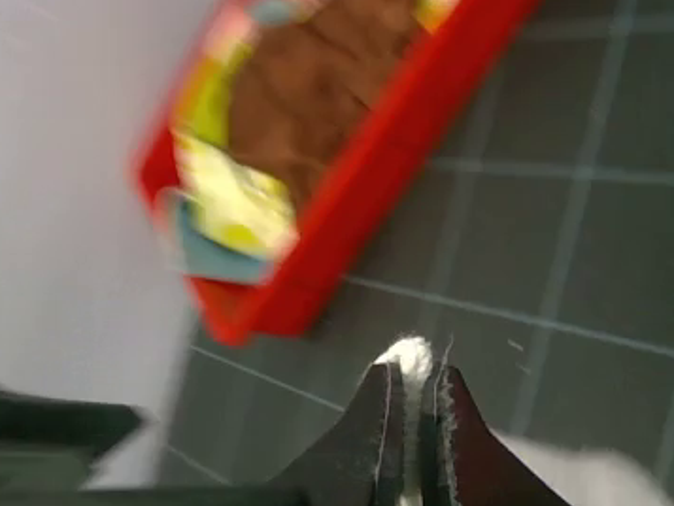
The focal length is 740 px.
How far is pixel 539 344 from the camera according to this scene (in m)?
0.50

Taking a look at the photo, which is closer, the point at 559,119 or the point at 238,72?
the point at 559,119

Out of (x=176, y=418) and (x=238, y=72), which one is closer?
(x=238, y=72)

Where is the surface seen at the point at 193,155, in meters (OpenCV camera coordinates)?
(-0.135, -0.092, 0.735)

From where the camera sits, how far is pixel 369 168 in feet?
1.89

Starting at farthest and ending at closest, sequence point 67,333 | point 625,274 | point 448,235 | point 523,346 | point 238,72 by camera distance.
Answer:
1. point 67,333
2. point 238,72
3. point 448,235
4. point 523,346
5. point 625,274

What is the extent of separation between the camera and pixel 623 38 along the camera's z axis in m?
0.51

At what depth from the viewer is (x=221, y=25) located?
0.76 meters

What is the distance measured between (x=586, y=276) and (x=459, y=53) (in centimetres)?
19.2

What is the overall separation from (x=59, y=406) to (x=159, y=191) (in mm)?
440

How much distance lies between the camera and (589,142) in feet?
1.66

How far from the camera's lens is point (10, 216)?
74.4 centimetres

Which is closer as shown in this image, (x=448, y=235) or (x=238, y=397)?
(x=448, y=235)

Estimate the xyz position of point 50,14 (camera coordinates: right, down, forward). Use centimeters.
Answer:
(-26.7, -22.4, 74.5)

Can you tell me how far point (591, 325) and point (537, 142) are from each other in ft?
0.49

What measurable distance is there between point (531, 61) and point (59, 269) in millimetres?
504

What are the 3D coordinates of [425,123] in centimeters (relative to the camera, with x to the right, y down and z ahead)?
(7.0, -10.1, 58.2)

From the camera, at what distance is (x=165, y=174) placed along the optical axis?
0.81 meters

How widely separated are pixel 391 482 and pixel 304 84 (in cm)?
58.8

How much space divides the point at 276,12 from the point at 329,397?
14.85 inches

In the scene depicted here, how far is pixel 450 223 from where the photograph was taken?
584 mm

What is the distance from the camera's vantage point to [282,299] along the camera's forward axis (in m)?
0.62

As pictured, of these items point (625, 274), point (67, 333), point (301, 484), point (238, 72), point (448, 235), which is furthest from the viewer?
point (67, 333)
